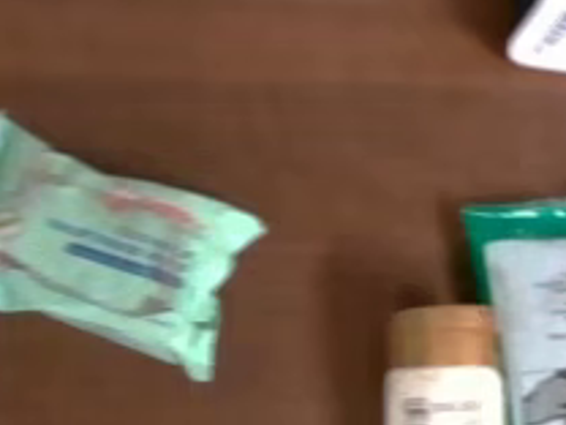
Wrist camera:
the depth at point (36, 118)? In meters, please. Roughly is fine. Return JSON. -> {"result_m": 0.41}
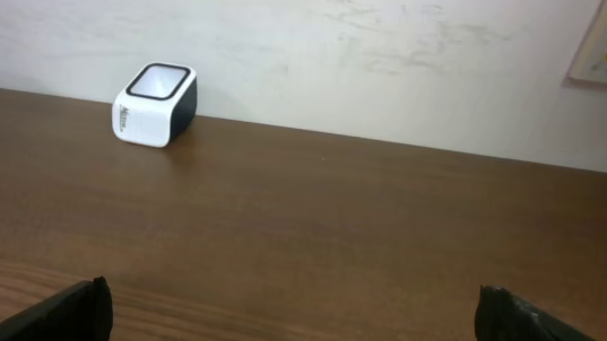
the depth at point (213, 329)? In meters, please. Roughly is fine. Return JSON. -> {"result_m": 0.27}
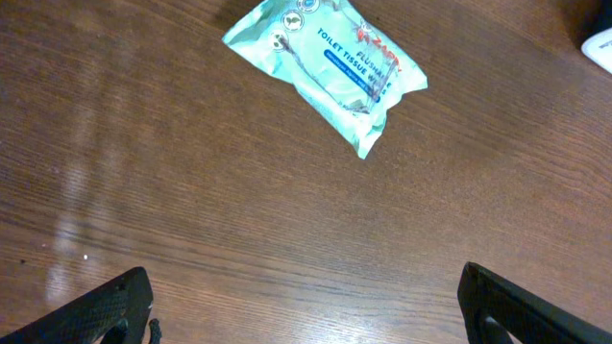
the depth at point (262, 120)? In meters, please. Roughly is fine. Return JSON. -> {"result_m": 0.23}
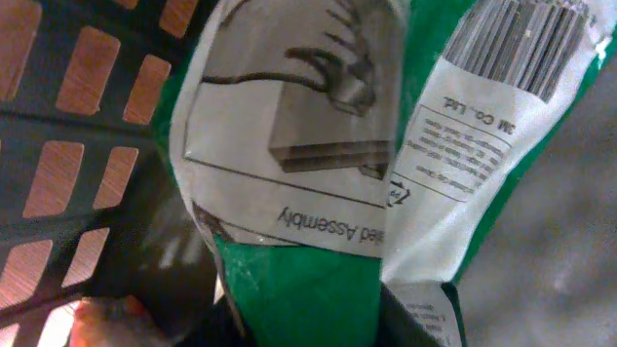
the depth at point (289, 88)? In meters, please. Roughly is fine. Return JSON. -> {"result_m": 0.06}
